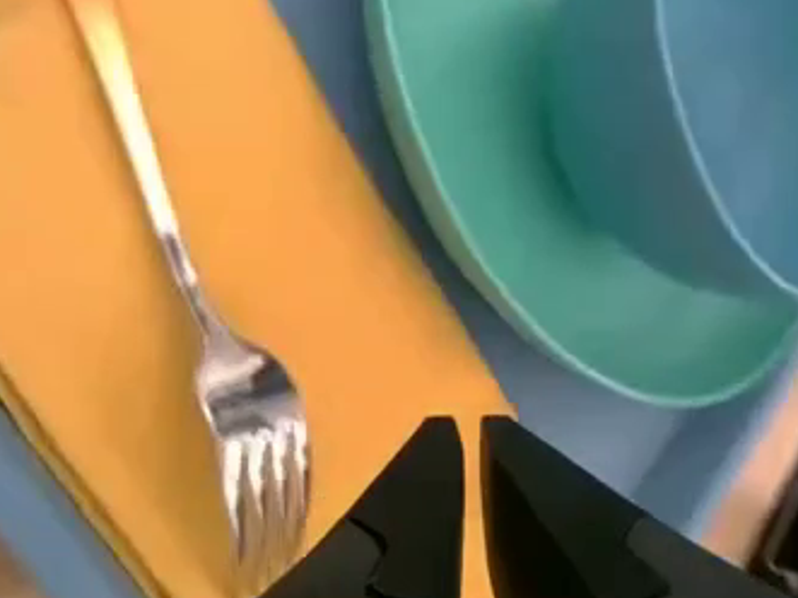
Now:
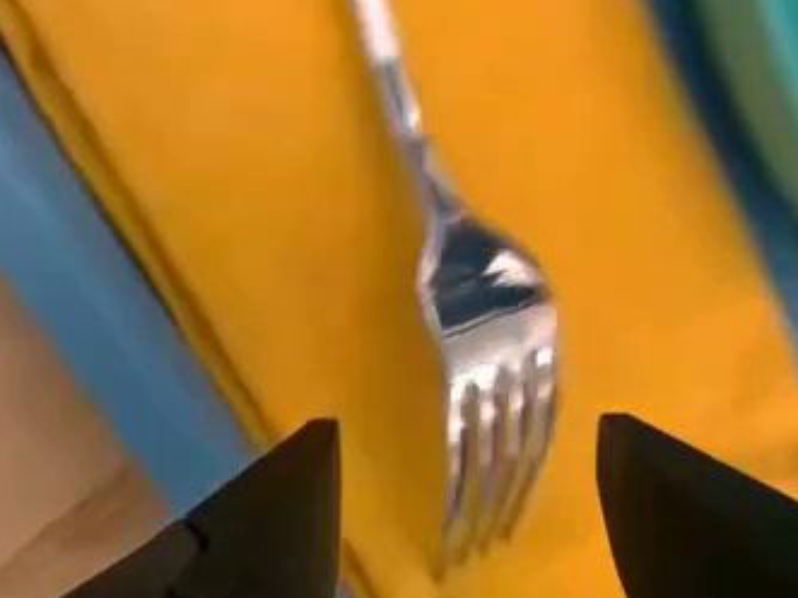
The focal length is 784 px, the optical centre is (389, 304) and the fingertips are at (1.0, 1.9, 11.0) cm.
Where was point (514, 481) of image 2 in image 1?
[286, 532]
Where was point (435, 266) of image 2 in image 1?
[207, 380]
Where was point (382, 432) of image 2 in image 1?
[180, 501]
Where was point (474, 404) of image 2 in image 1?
[246, 474]
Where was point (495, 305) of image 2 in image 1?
[253, 396]
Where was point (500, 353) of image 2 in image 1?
[258, 437]
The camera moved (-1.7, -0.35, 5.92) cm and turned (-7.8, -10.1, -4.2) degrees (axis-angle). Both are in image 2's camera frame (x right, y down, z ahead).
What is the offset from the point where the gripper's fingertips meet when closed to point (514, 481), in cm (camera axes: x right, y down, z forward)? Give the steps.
In image 1: (286, 532)
Lens distortion: small
Without the rotation = (286, 532) rotated by (7.8, 10.1, 4.2) degrees = (414, 416)
Parallax in x = 414 - 514 = -100 px
Pixels from centre = 414 - 389 = 25 px
Depth = (focal length · move right - pixels from centre · move ahead) / parallax = (784 · (-1.7) - 25 · 5.92) / (-100) = (-1332.8 - 148) / (-100) = -1480.8 / (-100) = 14.8 cm
Right of the camera = (x - centre x) · depth / focal length = (514 - 389) · 14.8 / 784 = 2.4 cm
Down from the camera = (y - centre y) · depth / focal length = (481 - 304) · 14.8 / 784 = 3.3 cm
Offset = (right, down, depth) - fingertips = (2.4, 3.3, 14.8) - (1.0, 1.9, 11.0) = (1.4, 1.4, 3.8) cm
Is that point where the fingertips would close? no
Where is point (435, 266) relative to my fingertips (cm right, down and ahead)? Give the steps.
In image 1: (207, 380)
Lens distortion: small
Without the rotation = (207, 380) rotated by (7.8, 10.1, 4.2) degrees = (348, 264)
Parallax in x = 348 - 435 = -87 px
Pixels from centre = 348 - 389 = -41 px
Depth = (focal length · move right - pixels from centre · move ahead) / parallax = (784 · (-1.7) - (-41) · 5.92) / (-87) = (-1332.8 - (-242.72)) / (-87) = -1090.08 / (-87) = 12.5 cm
Right of the camera = (x - centre x) · depth / focal length = (435 - 389) · 12.5 / 784 = 0.7 cm
Down from the camera = (y - centre y) · depth / focal length = (266 - 304) · 12.5 / 784 = -0.6 cm
Offset = (right, down, depth) - fingertips = (0.7, -0.6, 12.5) - (1.0, 1.9, 11.0) = (-0.3, -2.5, 1.5) cm
Is that point where the fingertips would close? no
